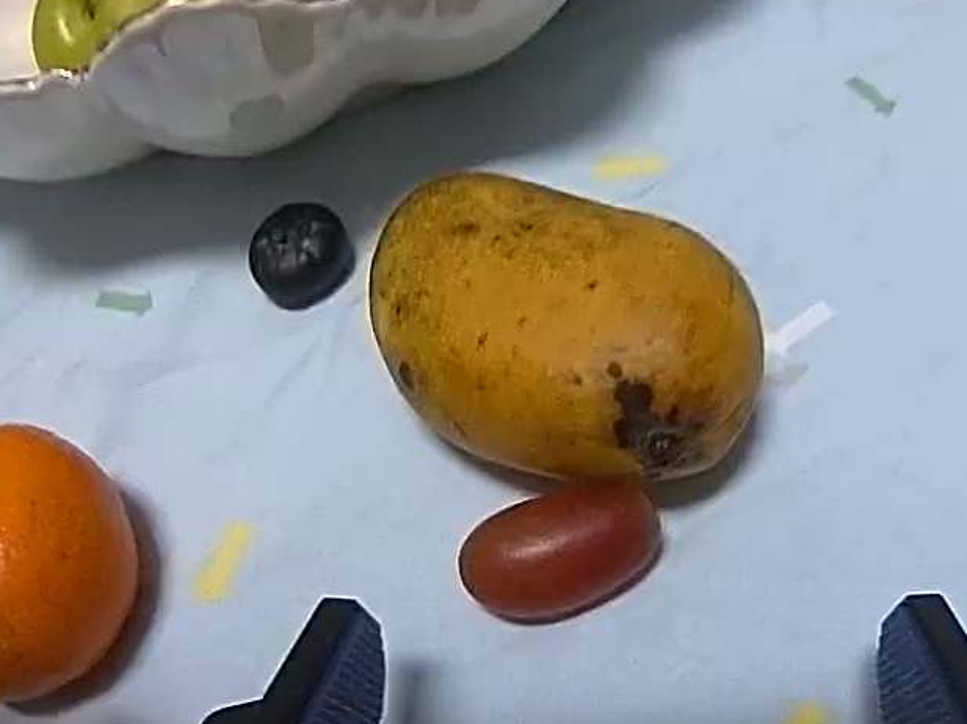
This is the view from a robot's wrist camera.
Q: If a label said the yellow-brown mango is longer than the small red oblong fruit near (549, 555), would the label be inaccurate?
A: no
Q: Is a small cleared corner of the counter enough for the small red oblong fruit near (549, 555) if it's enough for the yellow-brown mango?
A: yes
